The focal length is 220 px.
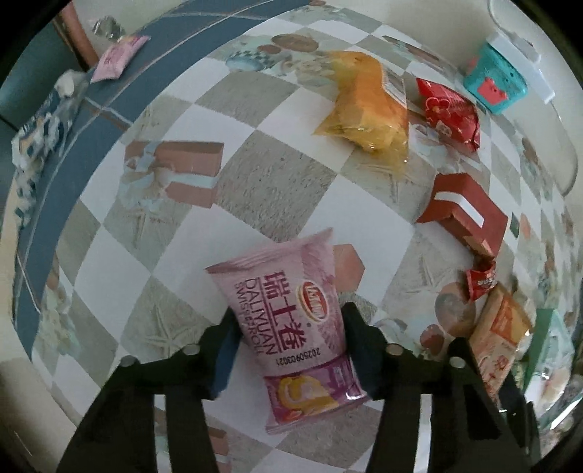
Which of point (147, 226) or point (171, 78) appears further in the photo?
point (171, 78)

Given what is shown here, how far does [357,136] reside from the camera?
0.12 m

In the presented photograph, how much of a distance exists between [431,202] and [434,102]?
0.313 ft

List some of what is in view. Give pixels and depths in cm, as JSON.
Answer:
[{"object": "pink plastic Swiss-roll packet", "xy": [291, 327], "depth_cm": 9.3}, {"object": "checkered bench", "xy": [276, 189], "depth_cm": 13.4}]

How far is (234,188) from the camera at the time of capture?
13.3cm

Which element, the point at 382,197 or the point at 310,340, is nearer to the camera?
the point at 310,340

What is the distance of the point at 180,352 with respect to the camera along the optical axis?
0.249ft

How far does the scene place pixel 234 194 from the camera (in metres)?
0.13

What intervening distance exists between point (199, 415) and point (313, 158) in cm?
14.8

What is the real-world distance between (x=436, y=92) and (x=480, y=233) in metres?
0.12

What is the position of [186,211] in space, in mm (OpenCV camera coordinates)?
(-65, -24, 129)

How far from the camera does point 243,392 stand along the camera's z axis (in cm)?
11.5

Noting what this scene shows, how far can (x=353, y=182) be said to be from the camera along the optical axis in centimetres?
13.7

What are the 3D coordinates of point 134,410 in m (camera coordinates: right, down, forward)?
(-0.051, 0.053, 0.045)

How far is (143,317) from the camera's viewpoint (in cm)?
11.8

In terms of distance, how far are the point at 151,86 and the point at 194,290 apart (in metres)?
0.21

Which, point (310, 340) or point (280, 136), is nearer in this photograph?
point (310, 340)

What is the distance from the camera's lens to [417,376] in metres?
0.06
